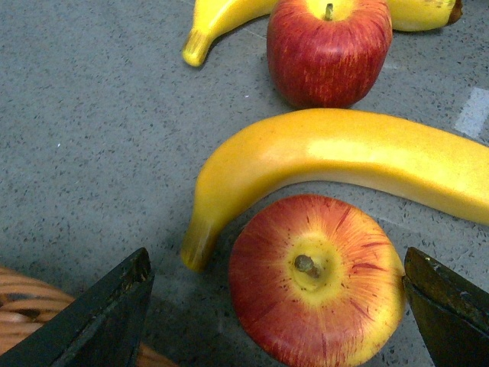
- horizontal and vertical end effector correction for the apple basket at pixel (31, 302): 85 millimetres left and 20 millimetres down.
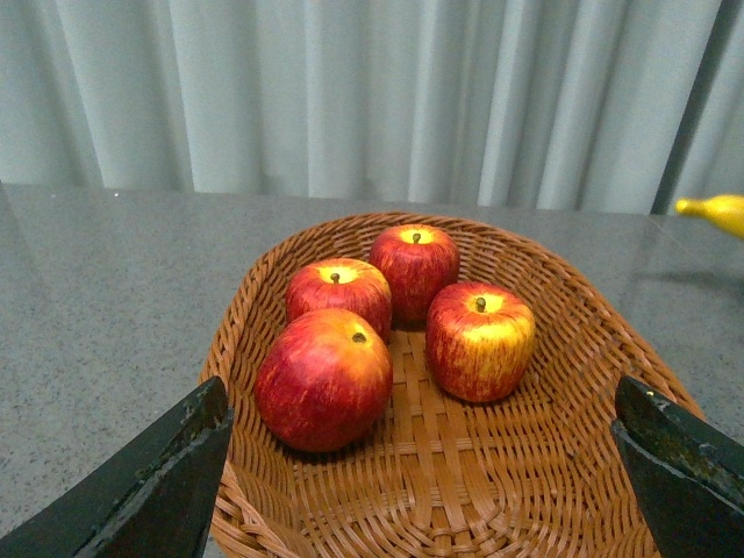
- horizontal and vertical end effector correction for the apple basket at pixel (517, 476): 70 millimetres right and 144 millimetres down.
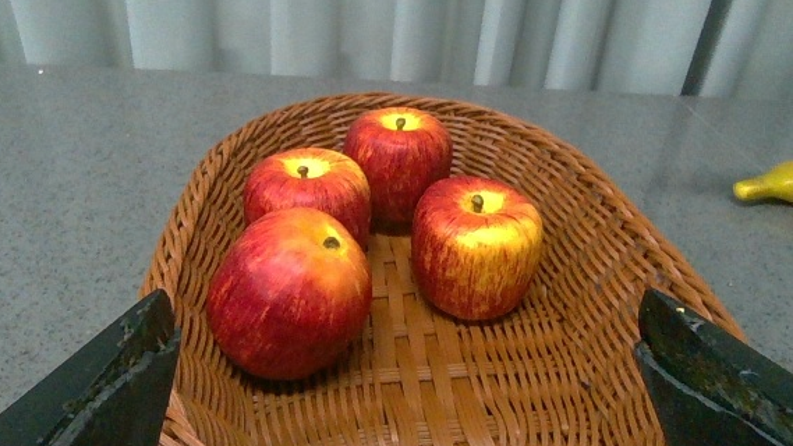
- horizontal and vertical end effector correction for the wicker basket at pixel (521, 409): 70 millimetres right and 145 millimetres down.
